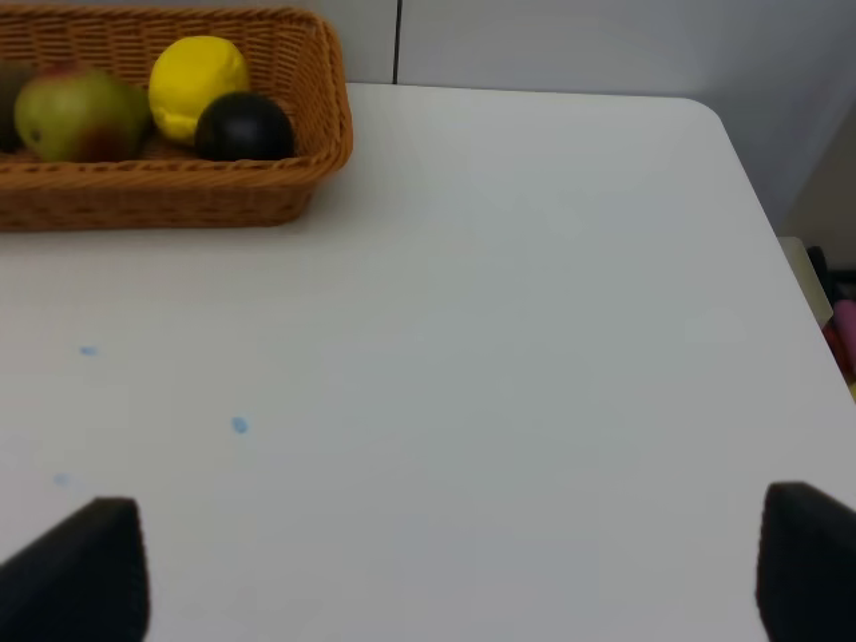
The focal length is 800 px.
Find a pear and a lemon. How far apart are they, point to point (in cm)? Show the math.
Pear: pixel (78, 114), depth ~ 49.6 cm
Lemon: pixel (201, 67), depth ~ 53.6 cm
Gap in the image plane ~ 7.6 cm
Depth gap = 53.6 - 49.6 = 4.0 cm
Straight-line distance = sqrt(gap in the image plane**2 + depth gap**2) = sqrt(7.6**2 + 4.0**2) = 8.6 cm
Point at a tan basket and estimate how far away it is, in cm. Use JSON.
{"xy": [167, 187], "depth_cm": 47.8}
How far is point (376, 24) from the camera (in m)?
0.646
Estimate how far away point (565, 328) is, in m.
0.513
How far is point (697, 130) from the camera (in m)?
0.676
